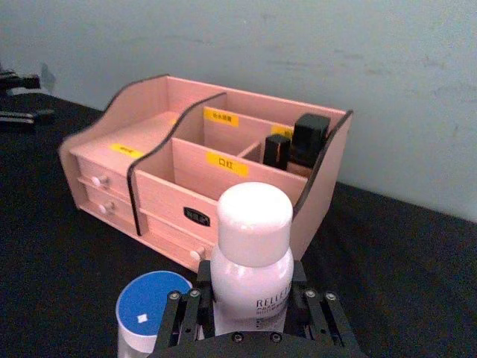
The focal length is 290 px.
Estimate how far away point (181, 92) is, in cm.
43.6
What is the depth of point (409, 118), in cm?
38.2
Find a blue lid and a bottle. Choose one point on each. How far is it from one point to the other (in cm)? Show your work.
Blue lid: pixel (141, 302), depth ≈ 20.8 cm
Bottle: pixel (252, 257), depth ≈ 12.4 cm
Difference in the image plane ≈ 9.2 cm
Depth difference = 20.8 - 12.4 = 8.4 cm
Total distance = sqrt(difference in the image plane^2 + depth difference^2) = sqrt(9.2^2 + 8.4^2) = 12.5 cm
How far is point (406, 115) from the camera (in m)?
0.382
